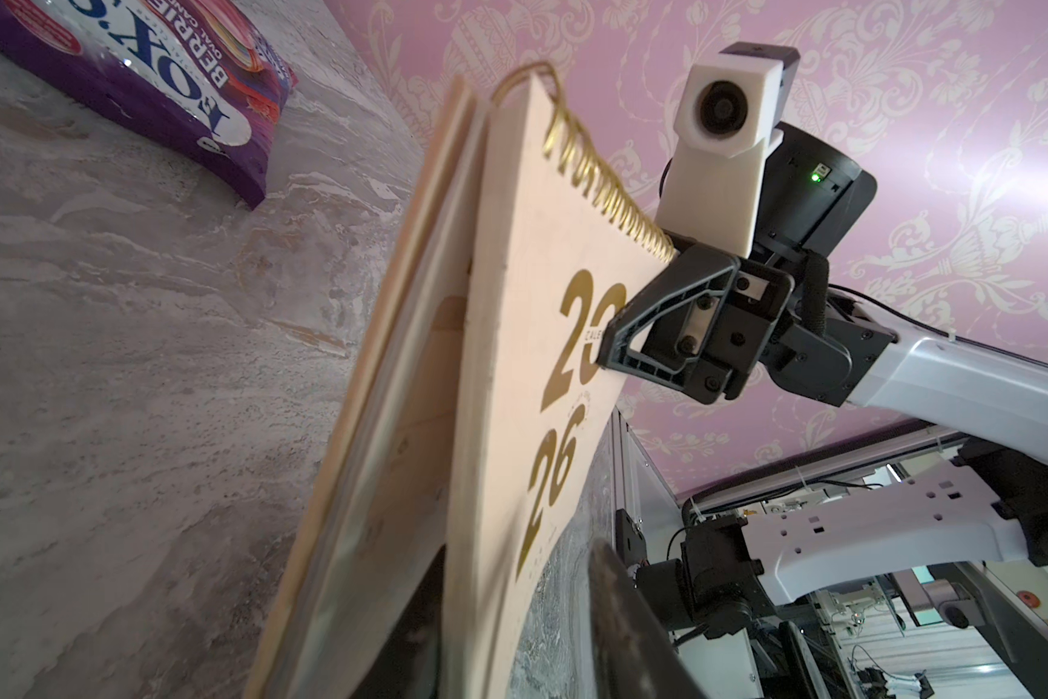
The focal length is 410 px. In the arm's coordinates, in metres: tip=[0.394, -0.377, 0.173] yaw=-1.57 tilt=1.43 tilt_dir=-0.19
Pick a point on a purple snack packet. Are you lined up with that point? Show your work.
Purple snack packet: pixel (138, 66)
Spot straight below the gripper: (197, 669)
Gap right in the image ~ -0.165 m
Gap up in the image ~ 0.191 m
Image right, in the arm's axes = (cos(yaw), sin(yaw)) = (cos(-1.57), sin(-1.57)) = (0.001, -1.000)
Image up, in the arm's axes = (-sin(yaw), cos(yaw)) = (1.000, 0.001)
Move = gap right * image right + gap up * image up = -0.165 * (0.001, -1.000) + 0.191 * (1.000, 0.001) = (0.191, 0.165) m
New position = tip + move = (0.394, -0.377) + (0.191, 0.165) = (0.585, -0.212) m
Distance to move = sqrt(0.191**2 + 0.165**2) = 0.252 m
Lined up (within 0.02 m)? 0.252 >= 0.02, so no
